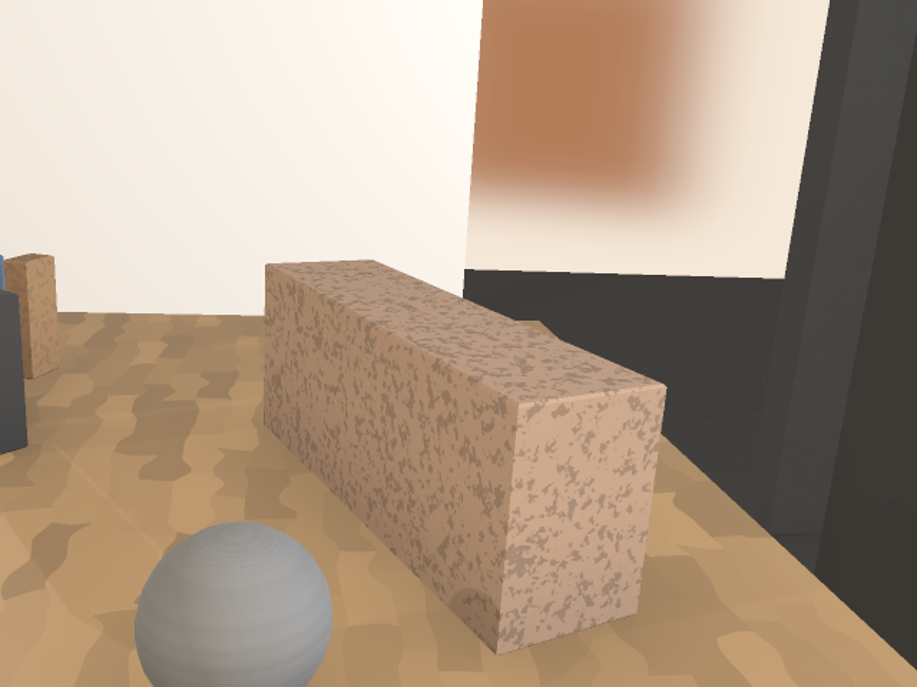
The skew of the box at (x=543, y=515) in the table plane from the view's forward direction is 32°.
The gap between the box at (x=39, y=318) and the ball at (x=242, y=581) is 9.3 inches.
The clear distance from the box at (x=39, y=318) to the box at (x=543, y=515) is 4.7 inches.
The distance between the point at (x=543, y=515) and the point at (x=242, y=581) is 3.0 inches.
